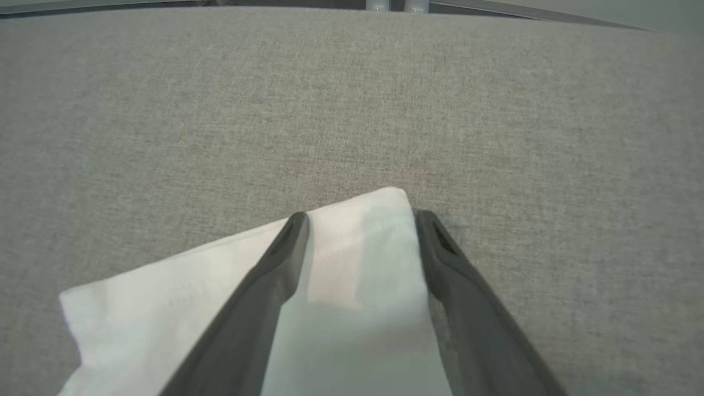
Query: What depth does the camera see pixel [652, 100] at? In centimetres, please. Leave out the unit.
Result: 11.7
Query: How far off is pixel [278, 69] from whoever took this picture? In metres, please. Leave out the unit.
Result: 0.130
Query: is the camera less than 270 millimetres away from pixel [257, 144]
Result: Yes
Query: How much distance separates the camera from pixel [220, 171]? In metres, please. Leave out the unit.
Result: 0.115
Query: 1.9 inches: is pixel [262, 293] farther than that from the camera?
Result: Yes
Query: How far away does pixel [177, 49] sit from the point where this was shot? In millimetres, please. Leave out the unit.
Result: 138
